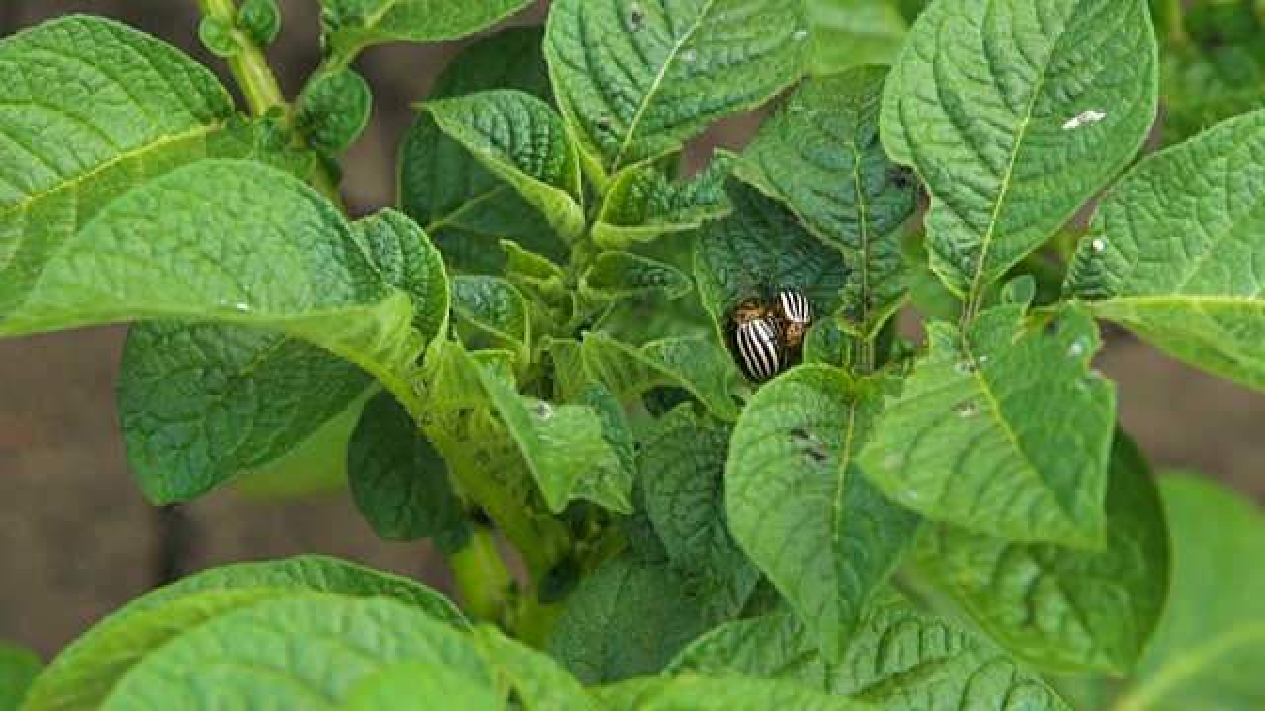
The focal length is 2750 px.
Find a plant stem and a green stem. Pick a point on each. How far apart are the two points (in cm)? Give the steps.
Plant stem: pixel (483, 577), depth ≈ 46.9 cm
Green stem: pixel (489, 496), depth ≈ 41.1 cm
Offset across the image ≈ 1.7 cm
Depth offset = 46.9 - 41.1 = 5.8 cm
Distance = √(offset across the image² + depth offset²) = √(1.7² + 5.8²) = 6.0 cm
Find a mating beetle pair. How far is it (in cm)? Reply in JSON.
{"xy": [771, 332], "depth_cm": 40.5}
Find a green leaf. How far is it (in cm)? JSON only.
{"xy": [299, 583], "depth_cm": 37.9}
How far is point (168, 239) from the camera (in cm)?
35.8
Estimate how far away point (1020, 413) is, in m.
0.360
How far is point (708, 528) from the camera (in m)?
0.391
